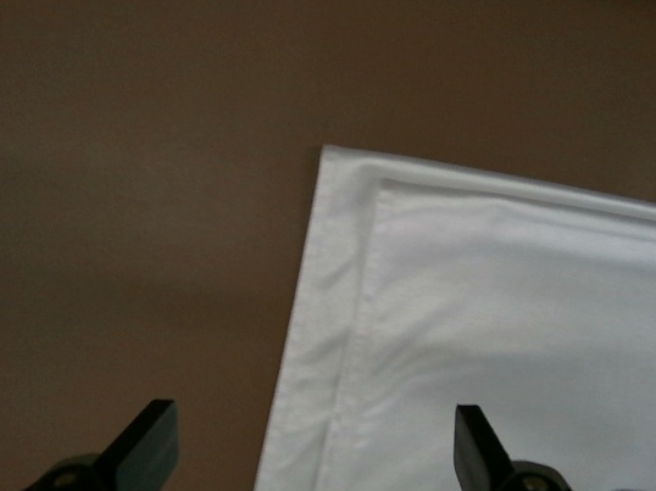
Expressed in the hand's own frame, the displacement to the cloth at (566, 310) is 16.1 cm right, 0.5 cm up and 16.0 cm forward.
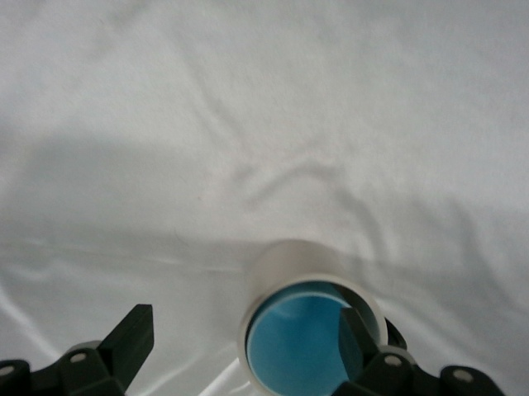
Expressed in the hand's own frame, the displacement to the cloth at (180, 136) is 6.0 cm left, 10.6 cm up and 10.3 cm forward.
